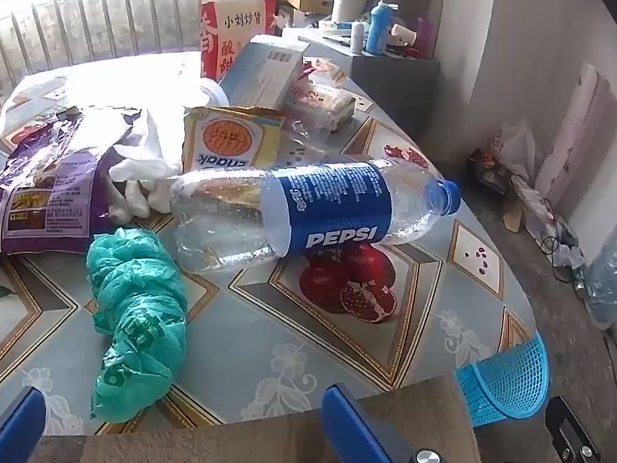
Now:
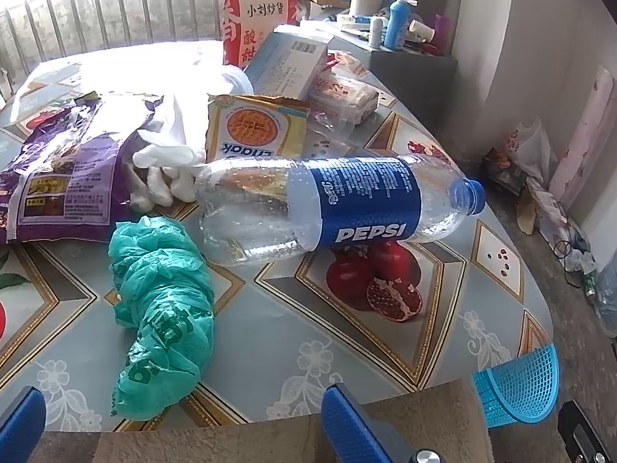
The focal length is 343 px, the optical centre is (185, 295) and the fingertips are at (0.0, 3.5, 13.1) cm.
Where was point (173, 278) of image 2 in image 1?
[146, 287]
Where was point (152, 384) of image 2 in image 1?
[126, 387]
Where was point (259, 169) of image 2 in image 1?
[228, 180]
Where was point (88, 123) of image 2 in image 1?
[69, 138]
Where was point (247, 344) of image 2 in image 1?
[222, 347]
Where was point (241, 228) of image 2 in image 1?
[215, 237]
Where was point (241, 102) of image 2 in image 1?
[217, 114]
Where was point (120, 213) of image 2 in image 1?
[98, 225]
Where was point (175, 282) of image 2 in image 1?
[148, 290]
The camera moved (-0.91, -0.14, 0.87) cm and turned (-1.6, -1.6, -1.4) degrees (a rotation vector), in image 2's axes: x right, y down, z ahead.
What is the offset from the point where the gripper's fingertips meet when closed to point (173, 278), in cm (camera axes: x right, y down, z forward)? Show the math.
In image 1: (146, 287)
Lens distortion: small
Corrected for the turn = (146, 287) rotated by (1.6, 1.6, 1.4) degrees = (156, 277)
Disparity in x = 156 - 173 = -17 px
Pixels from centre = 156 - 185 = -29 px
Depth = (focal length * move right - pixels from centre * move ahead) / disparity = (343 * (-0.91) - (-29) * 0.87) / (-17) = (-312.13 - (-25.23)) / (-17) = -286.9 / (-17) = 16.9 cm
Right of the camera = (x - centre x) * depth / focal length = (173 - 185) * 16.9 / 343 = -0.6 cm
Down from the camera = (y - centre y) * depth / focal length = (278 - 295) * 16.9 / 343 = -0.8 cm
Offset = (right, down, depth) - fingertips = (-0.6, -0.8, 16.9) - (0.0, 3.5, 13.1) = (-0.6, -4.3, 3.8) cm
Between the fingers? no
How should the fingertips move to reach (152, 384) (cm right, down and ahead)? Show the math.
In image 1: (126, 387)
Lens distortion: small
Corrected for the turn = (126, 387) rotated by (1.6, 1.6, 1.4) degrees = (134, 375)
Disparity in x = 134 - 152 = -18 px
Pixels from centre = 134 - 185 = -51 px
Depth = (focal length * move right - pixels from centre * move ahead) / disparity = (343 * (-0.91) - (-51) * 0.87) / (-18) = (-312.13 - (-44.37)) / (-18) = -267.76 / (-18) = 14.9 cm
Right of the camera = (x - centre x) * depth / focal length = (152 - 185) * 14.9 / 343 = -1.4 cm
Down from the camera = (y - centre y) * depth / focal length = (384 - 295) * 14.9 / 343 = 3.9 cm
Offset = (right, down, depth) - fingertips = (-1.4, 3.9, 14.9) - (0.0, 3.5, 13.1) = (-1.4, 0.4, 1.8) cm
Between the fingers? no
